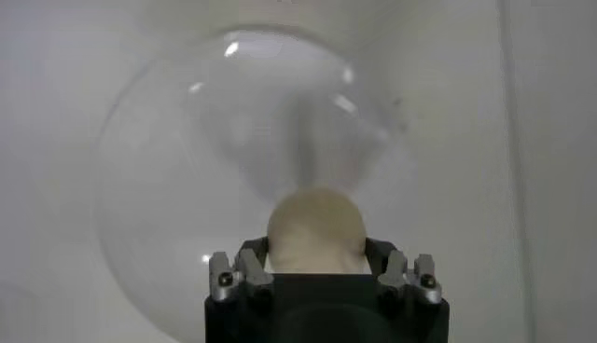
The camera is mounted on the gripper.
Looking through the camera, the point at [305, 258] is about 21.4 cm away.
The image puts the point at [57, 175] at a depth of 28.9 cm.
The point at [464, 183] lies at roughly 35.9 cm from the camera.
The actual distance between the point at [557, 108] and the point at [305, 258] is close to 34.6 cm.
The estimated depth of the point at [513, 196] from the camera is 37.0 cm.
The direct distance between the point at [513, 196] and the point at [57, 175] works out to 49.9 cm.
